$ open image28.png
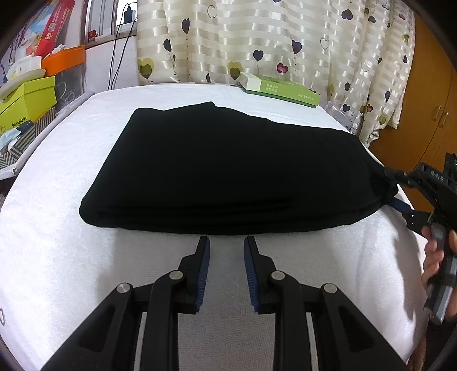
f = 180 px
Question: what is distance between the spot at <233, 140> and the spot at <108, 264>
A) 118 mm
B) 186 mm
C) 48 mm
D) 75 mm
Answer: B

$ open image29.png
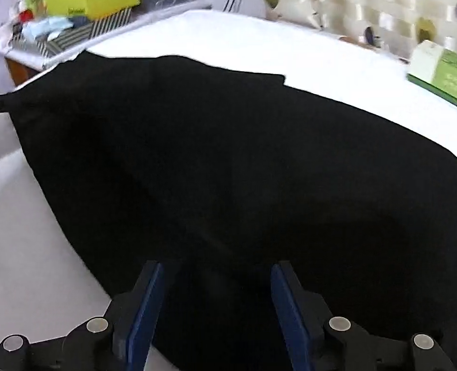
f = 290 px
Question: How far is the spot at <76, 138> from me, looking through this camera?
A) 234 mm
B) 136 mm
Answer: A

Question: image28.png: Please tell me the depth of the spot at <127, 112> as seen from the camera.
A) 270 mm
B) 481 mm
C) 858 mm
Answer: A

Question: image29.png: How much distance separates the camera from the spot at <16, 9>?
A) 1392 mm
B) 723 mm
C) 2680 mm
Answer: B

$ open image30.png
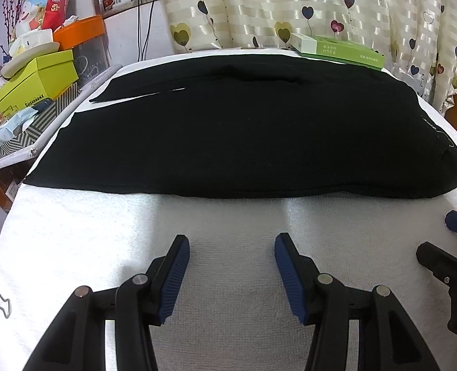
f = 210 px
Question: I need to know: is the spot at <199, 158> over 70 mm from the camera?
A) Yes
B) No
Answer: A

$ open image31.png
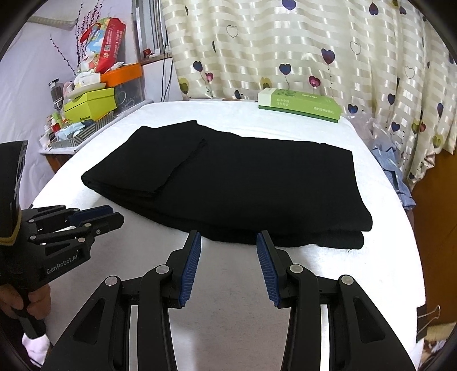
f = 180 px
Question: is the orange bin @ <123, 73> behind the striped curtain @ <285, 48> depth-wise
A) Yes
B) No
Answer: A

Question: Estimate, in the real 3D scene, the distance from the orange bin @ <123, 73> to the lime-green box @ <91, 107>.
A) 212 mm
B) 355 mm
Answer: A

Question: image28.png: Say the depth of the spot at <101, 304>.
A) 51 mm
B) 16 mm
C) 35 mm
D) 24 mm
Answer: A

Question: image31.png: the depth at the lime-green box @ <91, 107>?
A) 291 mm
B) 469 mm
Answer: B

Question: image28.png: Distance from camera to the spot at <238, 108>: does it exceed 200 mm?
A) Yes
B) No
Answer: A

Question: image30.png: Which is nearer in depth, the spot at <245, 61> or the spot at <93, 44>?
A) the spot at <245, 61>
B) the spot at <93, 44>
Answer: A

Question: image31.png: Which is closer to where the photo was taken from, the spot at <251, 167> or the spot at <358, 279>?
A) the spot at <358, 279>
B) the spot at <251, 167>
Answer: A

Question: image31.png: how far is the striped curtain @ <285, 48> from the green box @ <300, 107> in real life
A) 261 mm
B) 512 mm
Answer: A

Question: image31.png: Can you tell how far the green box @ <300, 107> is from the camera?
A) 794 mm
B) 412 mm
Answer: B

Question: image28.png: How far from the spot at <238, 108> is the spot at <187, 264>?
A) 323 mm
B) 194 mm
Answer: A

